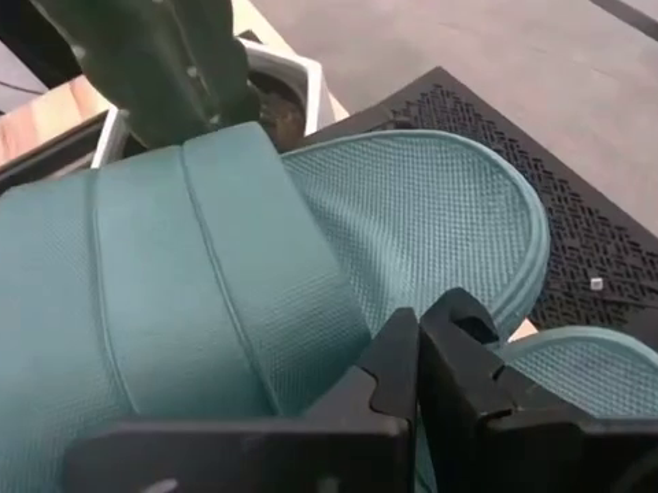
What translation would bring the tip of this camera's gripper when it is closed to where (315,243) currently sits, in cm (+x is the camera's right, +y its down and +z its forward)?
(-2.5, -2.0, 1.9)

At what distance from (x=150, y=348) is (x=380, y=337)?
64mm

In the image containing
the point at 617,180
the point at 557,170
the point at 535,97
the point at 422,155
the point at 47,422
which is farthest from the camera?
the point at 535,97

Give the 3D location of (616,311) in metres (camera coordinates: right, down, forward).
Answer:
(0.360, 0.082, 0.524)

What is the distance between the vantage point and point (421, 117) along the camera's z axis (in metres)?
0.74

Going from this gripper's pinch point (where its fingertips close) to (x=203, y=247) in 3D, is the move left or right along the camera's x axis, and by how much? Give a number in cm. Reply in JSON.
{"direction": "left", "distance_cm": 5.6}

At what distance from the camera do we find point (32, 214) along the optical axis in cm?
14.6

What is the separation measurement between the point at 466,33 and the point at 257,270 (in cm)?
179.1

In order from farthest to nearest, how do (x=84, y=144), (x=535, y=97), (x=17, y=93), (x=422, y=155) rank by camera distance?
(x=17, y=93), (x=535, y=97), (x=84, y=144), (x=422, y=155)

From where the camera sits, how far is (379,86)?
62.74 inches

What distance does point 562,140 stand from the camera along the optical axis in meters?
1.32

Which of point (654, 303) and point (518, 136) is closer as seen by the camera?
point (654, 303)

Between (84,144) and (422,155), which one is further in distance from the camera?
(84,144)

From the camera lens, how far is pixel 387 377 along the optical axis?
69 millimetres

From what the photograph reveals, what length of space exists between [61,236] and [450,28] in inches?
71.72

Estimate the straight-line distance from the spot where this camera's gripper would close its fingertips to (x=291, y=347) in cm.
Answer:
3.3

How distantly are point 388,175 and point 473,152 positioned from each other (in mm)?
31

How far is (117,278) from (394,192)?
0.09 m

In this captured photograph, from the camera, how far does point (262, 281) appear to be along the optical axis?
122mm

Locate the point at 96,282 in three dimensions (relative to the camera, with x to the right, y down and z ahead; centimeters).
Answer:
(-6.3, 1.0, 12.8)

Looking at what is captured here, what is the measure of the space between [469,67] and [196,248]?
1647 millimetres

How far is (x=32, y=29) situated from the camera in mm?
695

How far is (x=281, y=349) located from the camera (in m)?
0.12

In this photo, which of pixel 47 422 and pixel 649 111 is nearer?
pixel 47 422

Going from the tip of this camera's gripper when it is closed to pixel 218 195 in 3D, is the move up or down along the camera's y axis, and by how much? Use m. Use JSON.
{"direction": "up", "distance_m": 0.035}

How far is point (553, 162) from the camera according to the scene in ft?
2.11

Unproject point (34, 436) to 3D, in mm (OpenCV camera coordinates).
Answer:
(-70, 46, 113)
